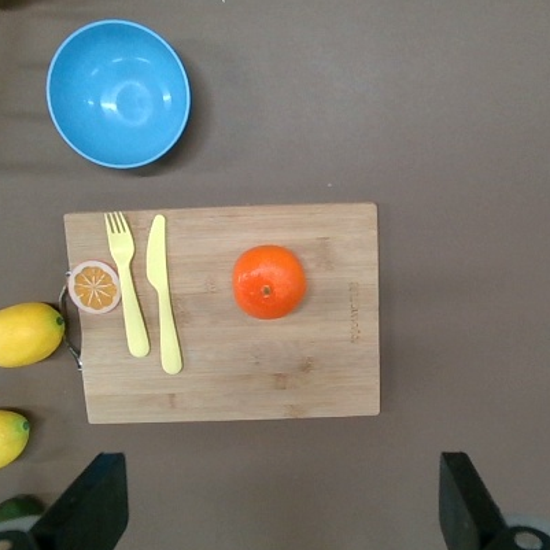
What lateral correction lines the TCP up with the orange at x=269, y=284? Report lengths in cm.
It comes to 3.7 cm left.
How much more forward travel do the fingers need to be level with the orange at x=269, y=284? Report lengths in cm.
About 35.1 cm.
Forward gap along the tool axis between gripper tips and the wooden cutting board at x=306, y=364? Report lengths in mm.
The wooden cutting board at x=306, y=364: 417 mm.
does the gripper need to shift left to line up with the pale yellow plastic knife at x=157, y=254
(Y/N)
Y
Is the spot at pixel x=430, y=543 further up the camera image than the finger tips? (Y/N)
N.
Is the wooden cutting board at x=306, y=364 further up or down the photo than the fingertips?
In the photo, the wooden cutting board at x=306, y=364 appears further up.
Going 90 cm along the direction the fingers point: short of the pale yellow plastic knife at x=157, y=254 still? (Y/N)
N
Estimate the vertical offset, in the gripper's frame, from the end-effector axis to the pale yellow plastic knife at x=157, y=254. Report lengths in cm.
Move the gripper 3.7 cm up.
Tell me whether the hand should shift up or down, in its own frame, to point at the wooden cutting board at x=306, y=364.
It's down.
